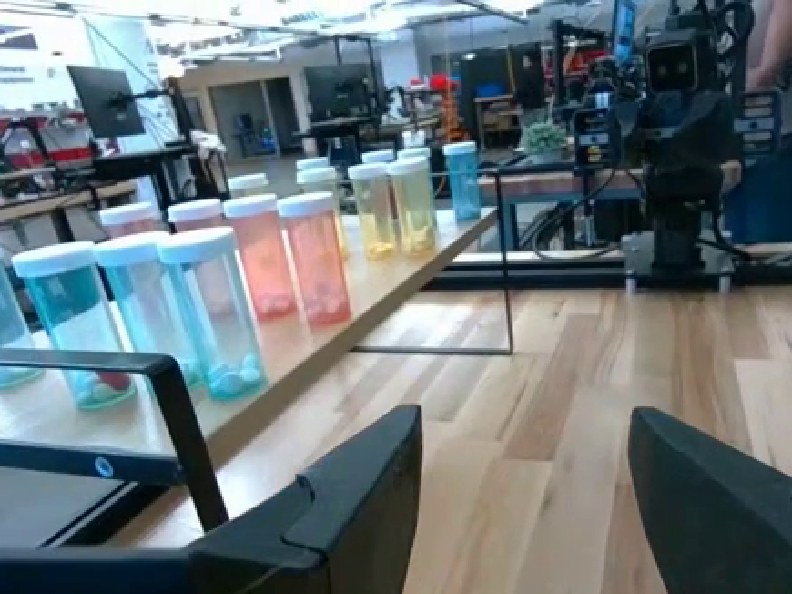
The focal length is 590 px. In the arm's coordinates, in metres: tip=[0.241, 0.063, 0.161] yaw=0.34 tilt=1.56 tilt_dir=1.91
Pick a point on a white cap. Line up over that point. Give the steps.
White cap: pixel (190, 246)
Going straight down, the gripper lands: below the picture
Offset right in the picture ≈ -0.111 m
Offset up in the picture ≈ 0.107 m
Picture right, in the arm's axes = (cos(yaw), sin(yaw)) = (cos(0.34), sin(0.34)) = (0.943, 0.333)
Picture up, in the arm's axes = (-sin(yaw), cos(yaw)) = (-0.333, 0.943)
Move = offset right · picture right + offset up · picture up = -0.111 · (0.943, 0.333) + 0.107 · (-0.333, 0.943) = (-0.140, 0.064) m
New position = tip + move = (0.241, 0.063) + (-0.140, 0.064) = (0.101, 0.127) m
Length of the move = √((-0.140)² + 0.064²) = 0.154 m
Lined up to begin with (within 0.02 m)? 0.154 ≥ 0.02, so no
